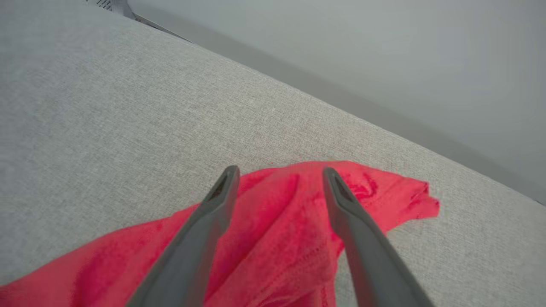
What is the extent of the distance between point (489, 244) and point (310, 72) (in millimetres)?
339

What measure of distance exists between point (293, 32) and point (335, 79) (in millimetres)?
109

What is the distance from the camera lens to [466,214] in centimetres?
19.9

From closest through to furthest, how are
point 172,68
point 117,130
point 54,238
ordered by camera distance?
point 54,238 < point 117,130 < point 172,68

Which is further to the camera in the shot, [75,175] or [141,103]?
[141,103]

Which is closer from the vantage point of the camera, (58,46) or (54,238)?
(54,238)

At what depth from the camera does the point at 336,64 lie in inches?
13.89

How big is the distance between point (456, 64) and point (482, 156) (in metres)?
0.20

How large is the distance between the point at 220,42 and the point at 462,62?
0.41 m

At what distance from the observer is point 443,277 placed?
0.558ft

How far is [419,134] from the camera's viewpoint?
15.17 inches

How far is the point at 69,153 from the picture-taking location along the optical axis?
0.17 meters

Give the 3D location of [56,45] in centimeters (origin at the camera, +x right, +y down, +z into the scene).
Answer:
(-23.1, -11.5, 21.1)

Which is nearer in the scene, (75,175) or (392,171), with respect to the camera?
(75,175)

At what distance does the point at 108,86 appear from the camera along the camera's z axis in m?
0.20

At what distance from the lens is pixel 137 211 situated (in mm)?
158

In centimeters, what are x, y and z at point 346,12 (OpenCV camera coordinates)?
(10.0, -18.9, 27.7)

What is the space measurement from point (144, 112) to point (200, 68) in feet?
0.24

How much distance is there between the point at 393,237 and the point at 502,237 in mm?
125

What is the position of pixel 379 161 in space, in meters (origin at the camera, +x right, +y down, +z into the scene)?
(0.108, 0.009, 0.210)

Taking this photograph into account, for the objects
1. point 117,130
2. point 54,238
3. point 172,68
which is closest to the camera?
point 54,238

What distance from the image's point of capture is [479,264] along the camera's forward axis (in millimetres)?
180

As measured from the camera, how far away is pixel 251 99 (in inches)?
8.55
